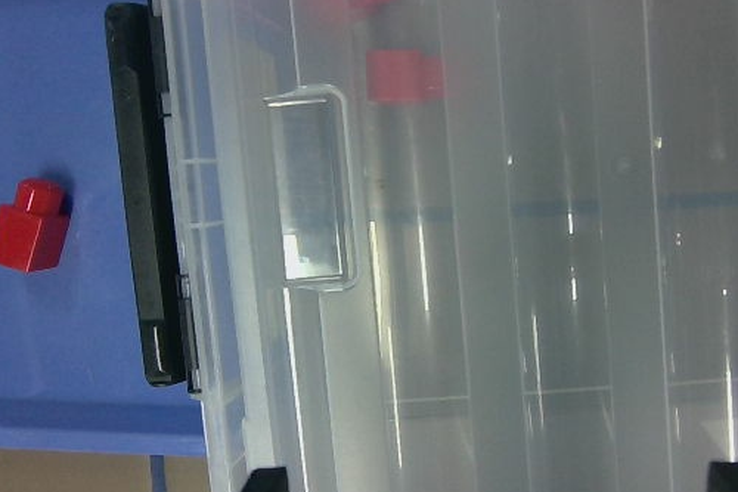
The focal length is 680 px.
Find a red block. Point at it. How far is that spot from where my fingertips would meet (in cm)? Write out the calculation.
Where the fingertips would meet: pixel (493, 479), depth ≈ 16.0 cm
Red block: pixel (28, 234), depth ≈ 44.3 cm
Ahead = object depth - fingertip depth = 44.3 - 16.0 = 28.3 cm
Right of the fingertips ≈ -28.0 cm
Down from the fingertips ≈ -5.7 cm
Total distance = √(ahead² + right² + down²) = √(28.3² + (-28.0)² + (-5.7)²) = 40.2 cm
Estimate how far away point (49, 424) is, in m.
0.464
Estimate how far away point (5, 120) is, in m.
0.466
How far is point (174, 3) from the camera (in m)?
0.291
